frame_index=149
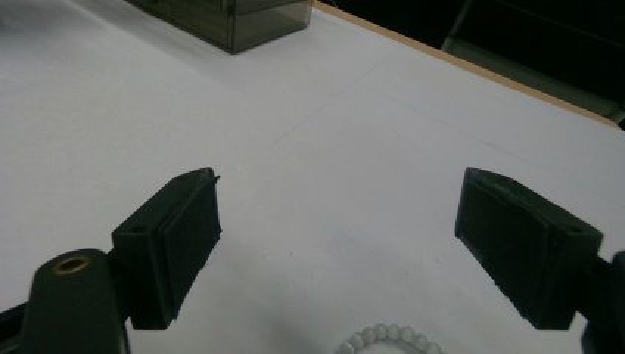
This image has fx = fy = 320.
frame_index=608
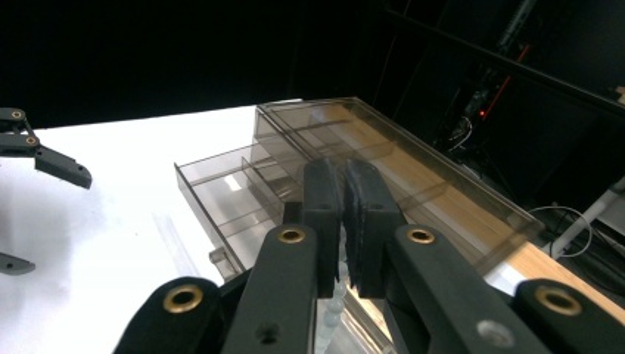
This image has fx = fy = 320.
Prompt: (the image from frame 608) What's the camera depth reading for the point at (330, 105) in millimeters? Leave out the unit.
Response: 358

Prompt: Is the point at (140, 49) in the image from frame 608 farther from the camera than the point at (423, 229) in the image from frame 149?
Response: yep

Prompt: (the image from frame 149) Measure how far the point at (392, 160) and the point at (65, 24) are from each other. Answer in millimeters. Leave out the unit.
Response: 300

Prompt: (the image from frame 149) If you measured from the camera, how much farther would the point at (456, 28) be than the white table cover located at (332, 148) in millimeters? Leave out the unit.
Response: 1231

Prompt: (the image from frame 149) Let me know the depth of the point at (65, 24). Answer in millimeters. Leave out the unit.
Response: 275

